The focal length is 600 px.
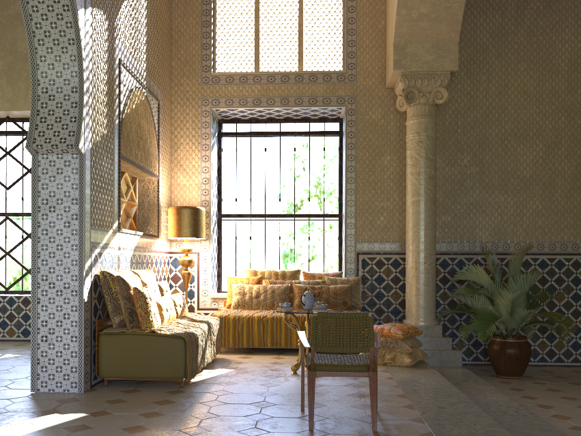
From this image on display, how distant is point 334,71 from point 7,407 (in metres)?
9.03

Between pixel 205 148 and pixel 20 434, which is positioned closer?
pixel 20 434

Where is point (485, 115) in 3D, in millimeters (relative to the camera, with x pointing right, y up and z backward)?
(3978, 2080, -12723)

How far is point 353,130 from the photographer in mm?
12786

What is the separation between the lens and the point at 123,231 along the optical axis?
945cm

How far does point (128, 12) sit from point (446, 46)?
19.1 feet

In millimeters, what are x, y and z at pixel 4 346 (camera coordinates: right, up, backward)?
(-5793, -2592, -11897)

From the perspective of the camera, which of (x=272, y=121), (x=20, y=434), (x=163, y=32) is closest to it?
(x=20, y=434)

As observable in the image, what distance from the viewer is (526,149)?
12648mm

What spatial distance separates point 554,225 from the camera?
12510 mm

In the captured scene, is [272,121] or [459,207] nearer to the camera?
[459,207]

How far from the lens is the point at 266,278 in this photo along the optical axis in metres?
12.3

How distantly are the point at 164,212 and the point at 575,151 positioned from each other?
332 inches

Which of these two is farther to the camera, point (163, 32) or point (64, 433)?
point (163, 32)

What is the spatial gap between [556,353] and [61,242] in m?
9.86

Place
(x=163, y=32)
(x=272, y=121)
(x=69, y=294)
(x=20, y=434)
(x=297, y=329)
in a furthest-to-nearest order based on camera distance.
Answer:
(x=272, y=121) > (x=163, y=32) > (x=297, y=329) > (x=69, y=294) > (x=20, y=434)

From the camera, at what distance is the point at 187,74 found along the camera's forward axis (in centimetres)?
1300

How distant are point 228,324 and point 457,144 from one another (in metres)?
5.96

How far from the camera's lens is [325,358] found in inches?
260

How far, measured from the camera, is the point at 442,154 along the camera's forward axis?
12693mm

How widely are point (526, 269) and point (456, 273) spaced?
4.58 ft

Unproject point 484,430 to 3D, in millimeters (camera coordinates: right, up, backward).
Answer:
(1982, -2176, -6097)

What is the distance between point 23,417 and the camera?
634 cm
